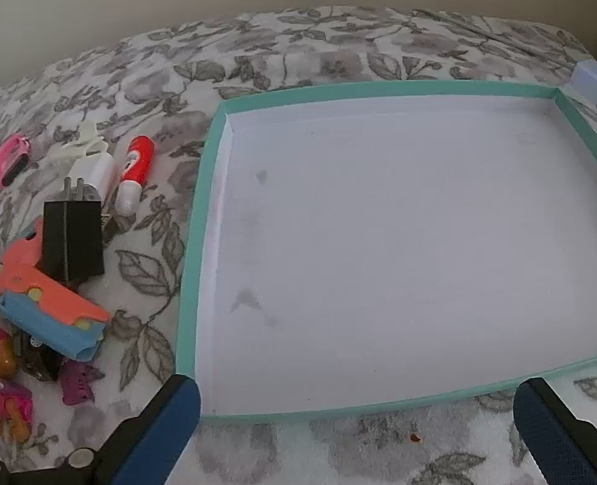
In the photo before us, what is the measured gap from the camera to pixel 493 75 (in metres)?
0.31

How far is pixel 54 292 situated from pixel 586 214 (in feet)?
1.16

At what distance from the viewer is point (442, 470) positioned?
0.14 metres

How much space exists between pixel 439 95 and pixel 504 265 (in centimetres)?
15.6

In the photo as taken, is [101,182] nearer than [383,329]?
No

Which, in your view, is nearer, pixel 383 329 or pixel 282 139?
pixel 383 329

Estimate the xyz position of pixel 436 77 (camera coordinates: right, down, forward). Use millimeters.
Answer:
(124, -158, 316)

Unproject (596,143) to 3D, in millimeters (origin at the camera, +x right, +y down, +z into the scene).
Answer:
(226, -83, 220)

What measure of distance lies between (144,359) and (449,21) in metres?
0.50

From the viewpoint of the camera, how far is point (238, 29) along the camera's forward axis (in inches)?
17.50

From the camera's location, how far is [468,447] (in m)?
0.15

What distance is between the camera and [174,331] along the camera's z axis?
0.687 ft

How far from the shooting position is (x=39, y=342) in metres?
0.18

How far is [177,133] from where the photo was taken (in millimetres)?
320

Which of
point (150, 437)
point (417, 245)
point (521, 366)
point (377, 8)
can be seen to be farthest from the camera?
point (377, 8)

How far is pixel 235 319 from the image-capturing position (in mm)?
205

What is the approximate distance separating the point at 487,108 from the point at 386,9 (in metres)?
0.26

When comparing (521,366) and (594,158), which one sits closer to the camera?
(521,366)

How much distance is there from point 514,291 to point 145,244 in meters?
0.24

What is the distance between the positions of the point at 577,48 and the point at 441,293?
455mm

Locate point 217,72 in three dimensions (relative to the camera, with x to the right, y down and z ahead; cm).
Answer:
(-8.9, -17.7, 36.3)

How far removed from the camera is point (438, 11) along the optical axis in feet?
1.41

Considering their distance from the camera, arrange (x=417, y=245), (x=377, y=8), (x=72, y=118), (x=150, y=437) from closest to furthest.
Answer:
(x=150, y=437), (x=417, y=245), (x=72, y=118), (x=377, y=8)
